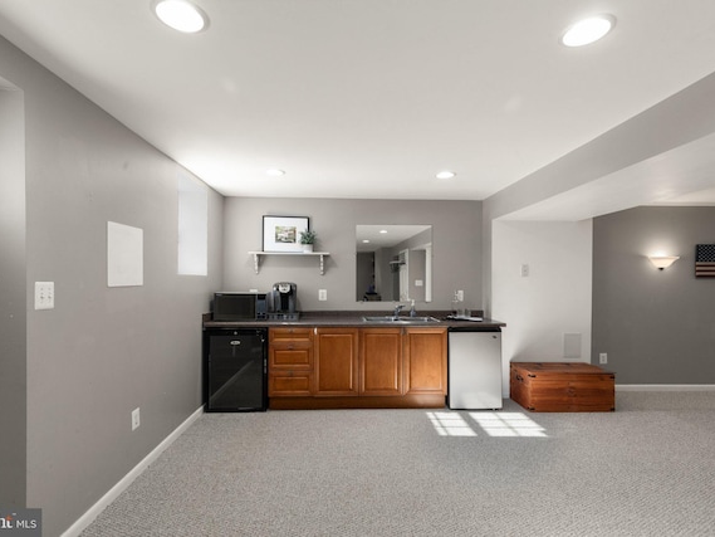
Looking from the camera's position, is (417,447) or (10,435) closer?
(10,435)

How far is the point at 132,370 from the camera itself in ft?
8.15

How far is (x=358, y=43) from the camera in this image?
1.54 metres

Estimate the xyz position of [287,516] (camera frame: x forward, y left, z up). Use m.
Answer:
(2.15, 0.39, -1.38)

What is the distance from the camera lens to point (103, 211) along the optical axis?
2.18m

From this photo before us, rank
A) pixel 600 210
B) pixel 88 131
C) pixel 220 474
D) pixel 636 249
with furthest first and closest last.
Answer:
1. pixel 636 249
2. pixel 600 210
3. pixel 220 474
4. pixel 88 131

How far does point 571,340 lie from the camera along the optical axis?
441 cm

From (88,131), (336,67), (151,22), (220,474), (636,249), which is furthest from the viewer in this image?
(636,249)

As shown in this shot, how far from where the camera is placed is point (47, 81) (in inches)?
68.8

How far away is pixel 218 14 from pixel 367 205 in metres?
3.31

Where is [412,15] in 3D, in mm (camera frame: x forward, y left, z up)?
(1373, -196, 898)

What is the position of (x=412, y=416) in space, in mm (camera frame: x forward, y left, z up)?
(3741, -535, -1439)

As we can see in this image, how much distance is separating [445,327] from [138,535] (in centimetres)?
296

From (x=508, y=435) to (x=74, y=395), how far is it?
3120mm

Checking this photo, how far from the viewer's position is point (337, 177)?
362 centimetres

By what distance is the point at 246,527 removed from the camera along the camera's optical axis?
2.05 m

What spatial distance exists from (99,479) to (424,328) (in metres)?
2.86

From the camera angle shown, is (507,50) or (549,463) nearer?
(507,50)

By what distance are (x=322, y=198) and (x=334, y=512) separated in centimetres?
325

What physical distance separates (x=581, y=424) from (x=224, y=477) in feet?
10.1

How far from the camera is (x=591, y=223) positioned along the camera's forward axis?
4.43 metres

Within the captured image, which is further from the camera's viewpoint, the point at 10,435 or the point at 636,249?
the point at 636,249

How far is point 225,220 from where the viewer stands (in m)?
4.46
